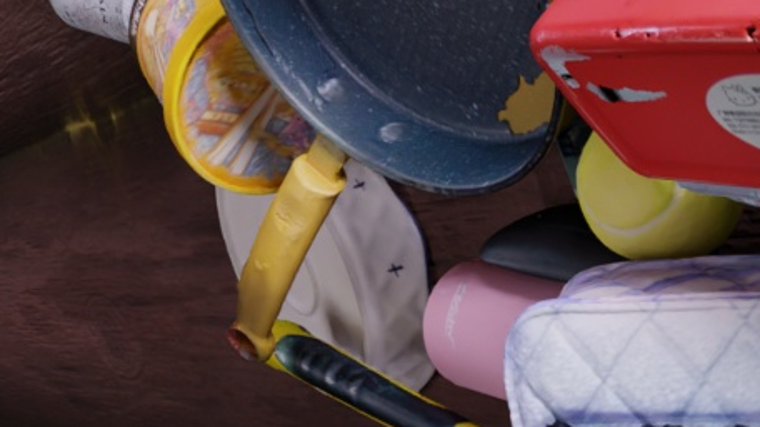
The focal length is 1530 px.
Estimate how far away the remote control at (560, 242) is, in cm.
65.8
